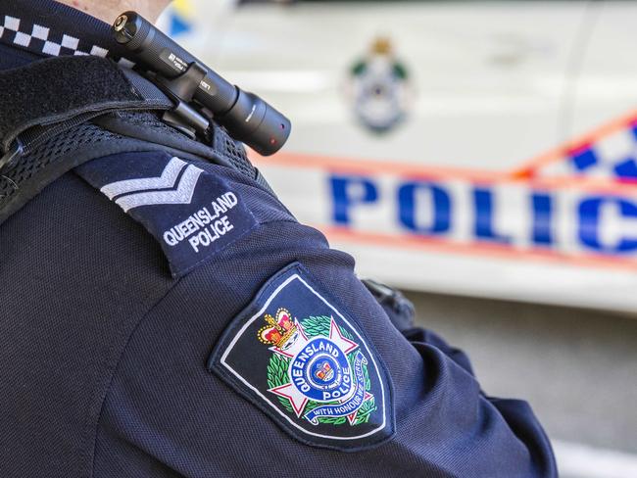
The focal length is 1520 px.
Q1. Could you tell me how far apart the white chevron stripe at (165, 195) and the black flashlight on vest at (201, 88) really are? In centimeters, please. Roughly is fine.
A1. 11

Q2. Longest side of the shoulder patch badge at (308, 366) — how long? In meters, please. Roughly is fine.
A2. 0.10

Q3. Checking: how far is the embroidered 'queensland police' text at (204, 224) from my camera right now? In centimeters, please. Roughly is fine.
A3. 78

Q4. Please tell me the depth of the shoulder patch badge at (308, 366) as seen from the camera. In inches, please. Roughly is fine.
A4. 31

